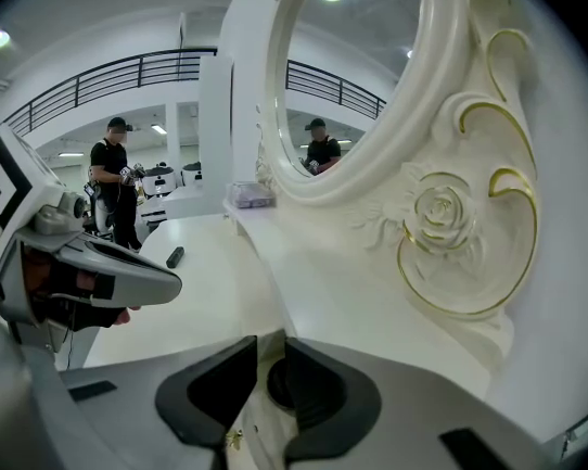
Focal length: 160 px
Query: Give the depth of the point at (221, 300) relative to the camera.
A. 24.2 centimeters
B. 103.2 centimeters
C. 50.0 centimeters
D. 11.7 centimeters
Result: A. 24.2 centimeters
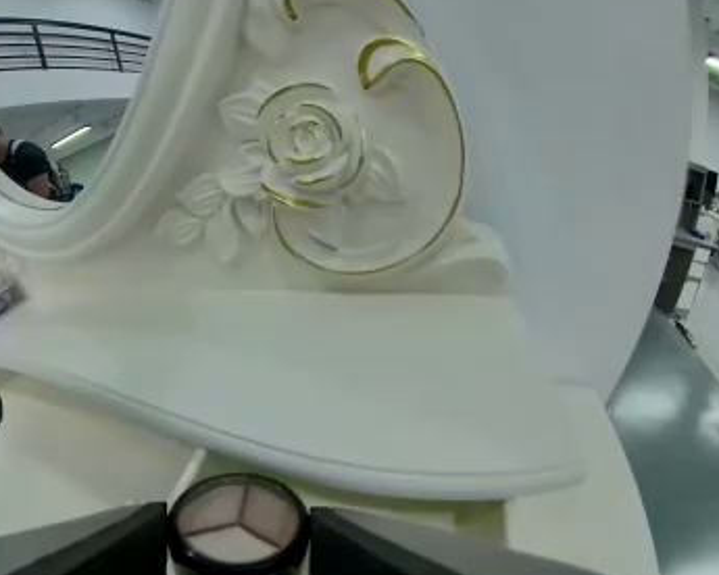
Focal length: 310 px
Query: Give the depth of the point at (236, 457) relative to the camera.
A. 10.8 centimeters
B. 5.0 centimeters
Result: A. 10.8 centimeters
